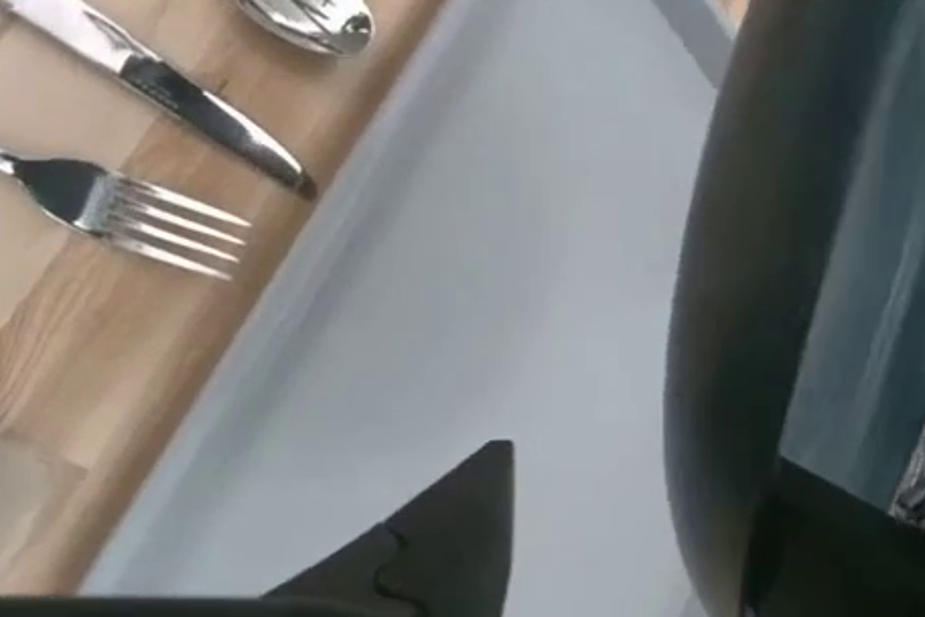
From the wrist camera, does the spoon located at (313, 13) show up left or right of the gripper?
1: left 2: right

1: left

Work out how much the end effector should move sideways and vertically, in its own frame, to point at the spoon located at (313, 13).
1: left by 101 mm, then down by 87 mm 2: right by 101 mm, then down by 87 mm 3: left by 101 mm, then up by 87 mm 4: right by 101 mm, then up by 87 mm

3: left by 101 mm, then up by 87 mm

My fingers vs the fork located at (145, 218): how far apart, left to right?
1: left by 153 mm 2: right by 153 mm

1: left by 153 mm

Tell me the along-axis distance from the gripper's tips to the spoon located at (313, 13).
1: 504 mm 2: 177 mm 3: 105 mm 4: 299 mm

2: 177 mm

